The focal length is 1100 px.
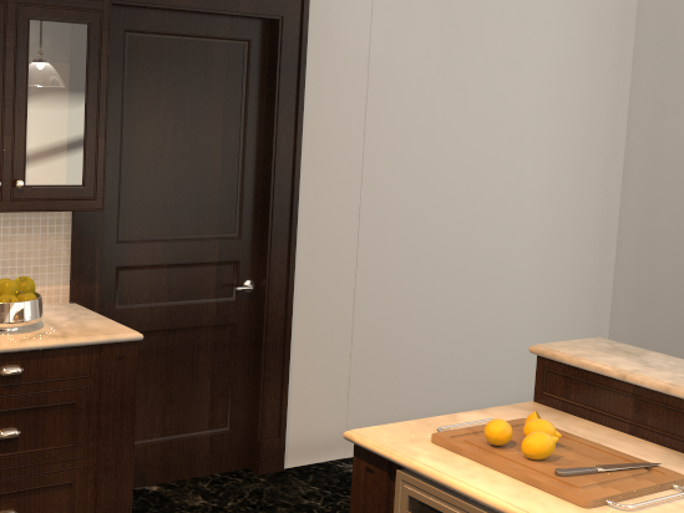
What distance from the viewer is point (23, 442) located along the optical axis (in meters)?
3.95

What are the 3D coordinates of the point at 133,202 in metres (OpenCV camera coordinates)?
(-0.93, -0.24, 4.84)

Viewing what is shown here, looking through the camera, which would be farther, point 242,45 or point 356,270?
point 356,270

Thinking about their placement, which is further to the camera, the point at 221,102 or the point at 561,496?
the point at 221,102

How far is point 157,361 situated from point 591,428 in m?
2.34

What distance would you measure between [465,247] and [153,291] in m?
1.84

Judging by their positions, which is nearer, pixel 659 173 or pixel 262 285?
pixel 262 285

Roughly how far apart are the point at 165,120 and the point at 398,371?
74.2 inches

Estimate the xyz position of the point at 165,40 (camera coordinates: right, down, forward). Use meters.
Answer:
(-0.79, -0.96, 4.82)

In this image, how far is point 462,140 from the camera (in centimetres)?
586

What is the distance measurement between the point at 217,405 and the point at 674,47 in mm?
3305

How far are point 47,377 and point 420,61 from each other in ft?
8.63

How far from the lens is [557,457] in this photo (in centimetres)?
295

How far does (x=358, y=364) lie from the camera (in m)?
5.66

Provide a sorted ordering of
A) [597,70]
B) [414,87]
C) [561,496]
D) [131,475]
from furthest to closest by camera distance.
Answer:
[597,70], [414,87], [131,475], [561,496]

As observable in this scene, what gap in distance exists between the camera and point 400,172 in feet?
18.5

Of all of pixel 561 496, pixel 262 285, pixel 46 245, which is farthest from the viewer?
pixel 262 285

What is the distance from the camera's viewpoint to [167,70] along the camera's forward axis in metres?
4.84

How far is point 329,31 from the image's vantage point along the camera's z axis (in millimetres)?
5238

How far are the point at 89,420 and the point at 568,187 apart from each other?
3387 millimetres

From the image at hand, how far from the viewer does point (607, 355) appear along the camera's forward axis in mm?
3453

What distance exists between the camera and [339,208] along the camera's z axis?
544cm

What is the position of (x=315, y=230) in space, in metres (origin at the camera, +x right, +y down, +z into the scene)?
(-0.13, -0.13, 5.37)
